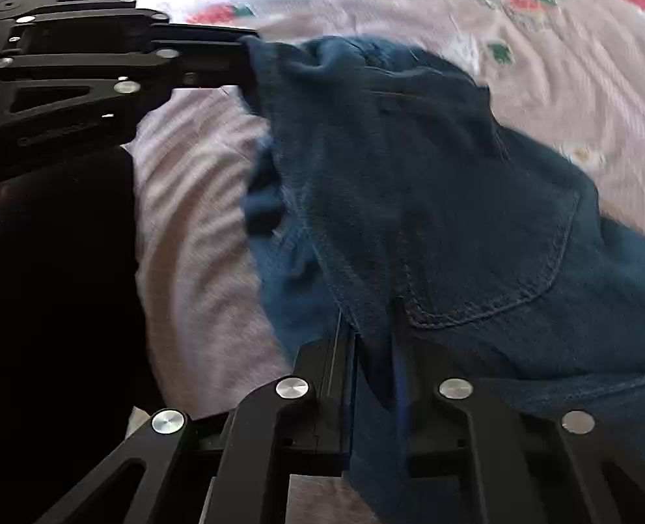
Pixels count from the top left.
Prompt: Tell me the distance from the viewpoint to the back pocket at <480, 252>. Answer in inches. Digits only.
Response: 5.3

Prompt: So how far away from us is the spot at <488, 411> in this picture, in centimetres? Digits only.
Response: 6.8

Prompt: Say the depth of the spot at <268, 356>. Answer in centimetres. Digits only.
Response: 17.5

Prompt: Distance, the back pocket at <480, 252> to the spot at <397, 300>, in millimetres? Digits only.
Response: 41

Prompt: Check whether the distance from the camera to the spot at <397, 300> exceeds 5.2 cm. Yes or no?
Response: yes

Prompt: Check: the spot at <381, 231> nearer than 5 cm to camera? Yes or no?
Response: no

